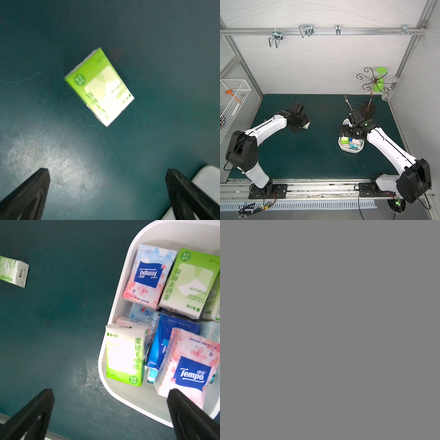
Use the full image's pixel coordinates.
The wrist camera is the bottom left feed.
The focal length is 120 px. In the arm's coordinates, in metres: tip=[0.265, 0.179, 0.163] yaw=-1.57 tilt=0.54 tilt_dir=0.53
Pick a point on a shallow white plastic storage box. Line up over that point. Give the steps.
Shallow white plastic storage box: at (204, 233)
Going straight down, the gripper lands at: (126, 369)
Error right in the picture ≈ 0.096 m
Error up in the picture ≈ 0.166 m
Picture right, in the arm's axes = (cos(yaw), sin(yaw)) = (cos(-1.57), sin(-1.57)) = (0.001, -1.000)
Picture up, in the arm's axes = (-sin(yaw), cos(yaw)) = (1.000, 0.001)
Move = error right * picture right + error up * picture up = 0.096 * (0.001, -1.000) + 0.166 * (1.000, 0.001) = (0.166, -0.096) m
New position = tip + move = (0.265, 0.179) + (0.166, -0.096) = (0.431, 0.083) m
Length of the move = sqrt(0.166^2 + (-0.096)^2) = 0.192 m
Lined up already (within 0.02 m)? 0.192 >= 0.02, so no
